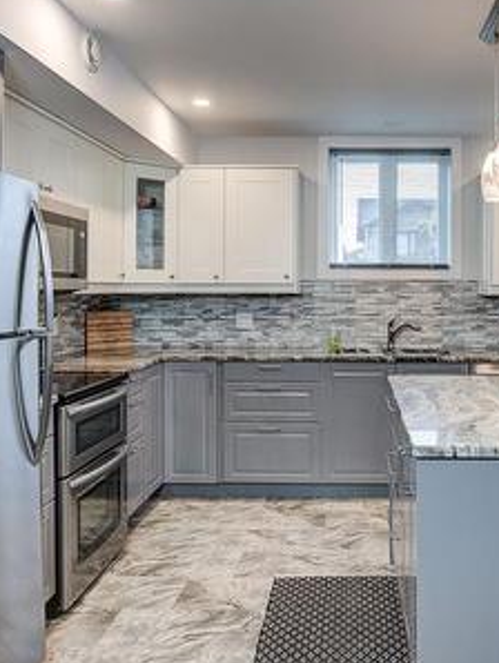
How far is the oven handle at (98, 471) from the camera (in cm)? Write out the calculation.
Endpoints: (62, 489), (127, 450)
True span ≈ 34.9 cm
Apparent span = sqrt((127 - 62)^2 + (489 - 450)^2) = 76 px
Focal length ≈ 630 px
Distance from the camera = focal length * true span / apparent span = 630 * 34.9 / 76 = 289.3 cm
